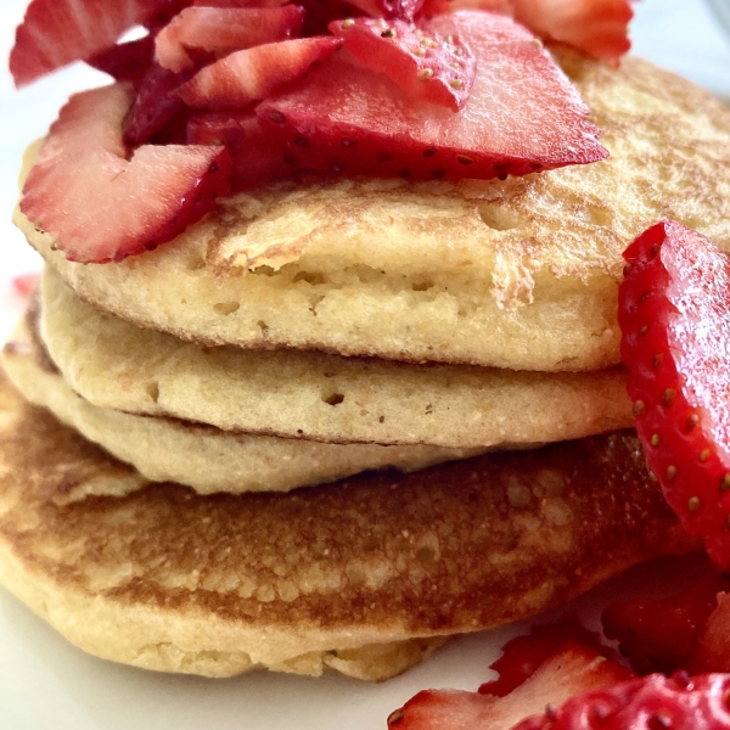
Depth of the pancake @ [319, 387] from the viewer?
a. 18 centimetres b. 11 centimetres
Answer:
a. 18 centimetres
